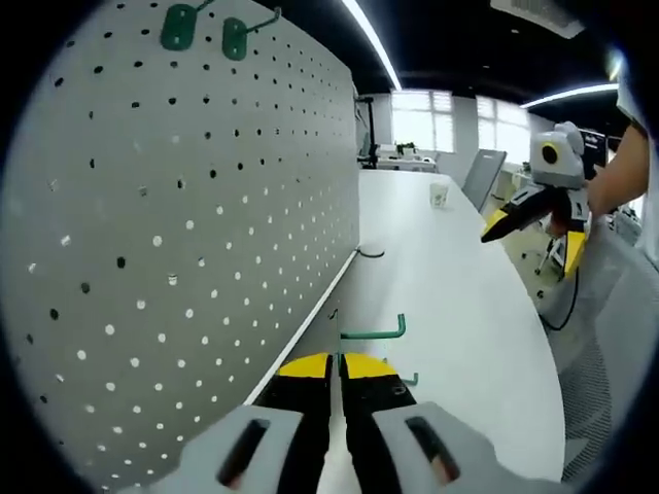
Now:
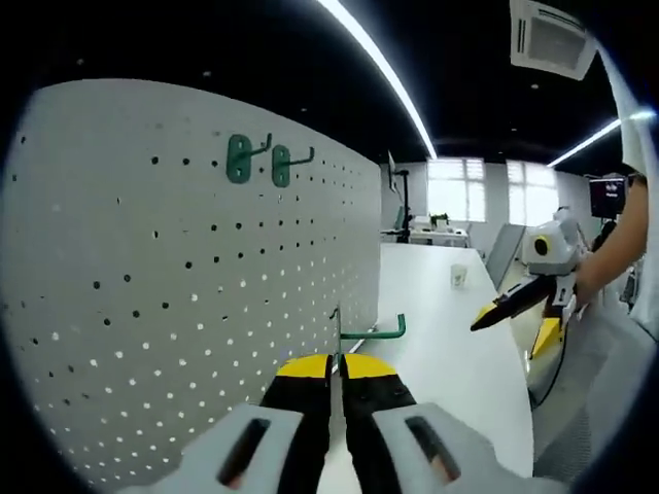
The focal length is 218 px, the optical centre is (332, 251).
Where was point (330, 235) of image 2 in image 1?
[300, 128]
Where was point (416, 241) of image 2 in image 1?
[383, 167]
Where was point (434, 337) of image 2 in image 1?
[426, 256]
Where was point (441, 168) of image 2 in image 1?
[406, 99]
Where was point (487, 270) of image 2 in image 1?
[465, 194]
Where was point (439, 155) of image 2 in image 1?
[404, 87]
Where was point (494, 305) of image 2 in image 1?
[504, 213]
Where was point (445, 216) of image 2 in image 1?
[411, 145]
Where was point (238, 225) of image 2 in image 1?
[171, 103]
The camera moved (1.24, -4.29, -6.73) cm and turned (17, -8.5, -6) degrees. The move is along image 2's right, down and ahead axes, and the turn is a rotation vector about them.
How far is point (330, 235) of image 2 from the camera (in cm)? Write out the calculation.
In image 1: (300, 128)
Lens distortion: too large to triangulate
Depth ~ 29.9 cm
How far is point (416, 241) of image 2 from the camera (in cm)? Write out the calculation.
In image 1: (383, 167)
Lens distortion: small
Corrected for the turn = (383, 167) rotated by (-17, 8.5, 6) degrees = (419, 240)
Parallax in x = 419 - 416 = 3 px, too small to triangulate
Depth ~ 375.4 cm
